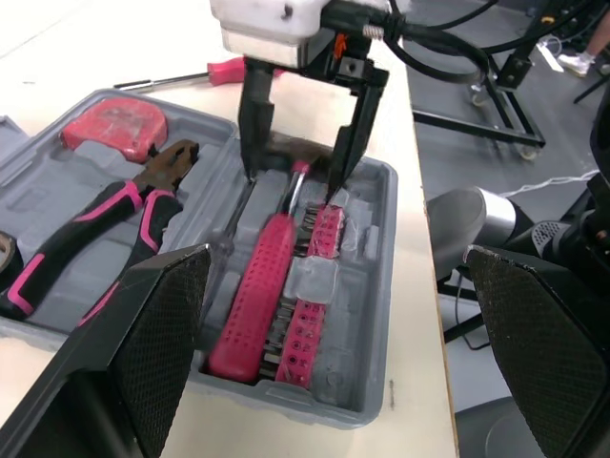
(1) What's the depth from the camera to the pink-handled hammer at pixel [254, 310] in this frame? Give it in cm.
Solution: 18.6 cm
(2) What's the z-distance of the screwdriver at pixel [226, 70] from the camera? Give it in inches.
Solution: 13.9 in
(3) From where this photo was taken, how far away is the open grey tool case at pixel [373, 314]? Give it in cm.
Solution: 20.7 cm
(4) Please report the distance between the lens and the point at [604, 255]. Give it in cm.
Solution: 27.4 cm
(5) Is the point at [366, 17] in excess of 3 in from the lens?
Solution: yes
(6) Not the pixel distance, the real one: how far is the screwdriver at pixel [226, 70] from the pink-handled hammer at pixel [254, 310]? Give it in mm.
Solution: 259 mm
